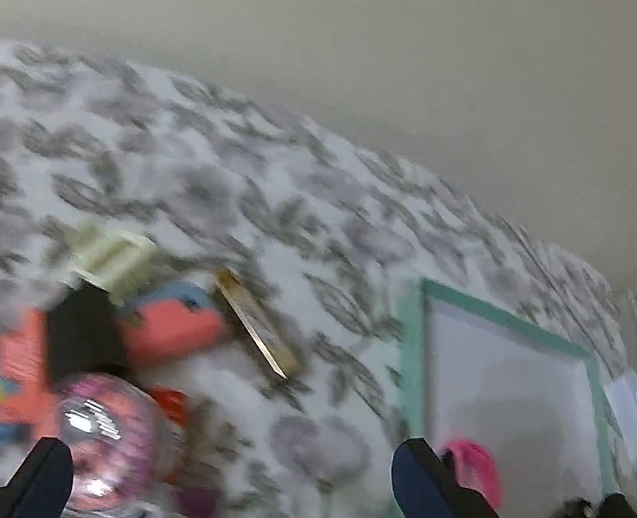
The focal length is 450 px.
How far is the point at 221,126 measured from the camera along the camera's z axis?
41.7 centimetres

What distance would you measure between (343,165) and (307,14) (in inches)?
6.64

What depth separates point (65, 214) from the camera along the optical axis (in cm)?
28.7

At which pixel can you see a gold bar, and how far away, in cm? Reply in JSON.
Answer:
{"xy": [257, 324], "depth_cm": 27.0}

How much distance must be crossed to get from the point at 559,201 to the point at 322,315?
40.0 centimetres

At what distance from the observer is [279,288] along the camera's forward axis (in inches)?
12.50

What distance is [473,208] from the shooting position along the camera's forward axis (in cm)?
50.3

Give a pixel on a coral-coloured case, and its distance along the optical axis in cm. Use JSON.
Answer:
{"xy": [174, 324], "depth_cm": 24.7}

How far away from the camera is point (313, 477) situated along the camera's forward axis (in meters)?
0.240

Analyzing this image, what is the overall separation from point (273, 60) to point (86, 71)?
0.670 ft

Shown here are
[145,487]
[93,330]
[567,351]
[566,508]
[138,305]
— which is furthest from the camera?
[567,351]

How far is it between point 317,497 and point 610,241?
562 millimetres

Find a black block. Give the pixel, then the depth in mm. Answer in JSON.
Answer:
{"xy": [85, 335], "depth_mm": 195}

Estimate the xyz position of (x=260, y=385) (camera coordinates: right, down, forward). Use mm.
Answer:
(-34, 77, 265)

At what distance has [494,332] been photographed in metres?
0.374

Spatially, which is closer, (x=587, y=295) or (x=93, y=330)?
(x=93, y=330)

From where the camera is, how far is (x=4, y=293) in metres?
0.231

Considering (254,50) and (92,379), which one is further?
(254,50)

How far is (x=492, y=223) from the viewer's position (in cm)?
50.2

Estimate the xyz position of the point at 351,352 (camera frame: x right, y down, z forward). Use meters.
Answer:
(0.024, 0.064, 0.307)
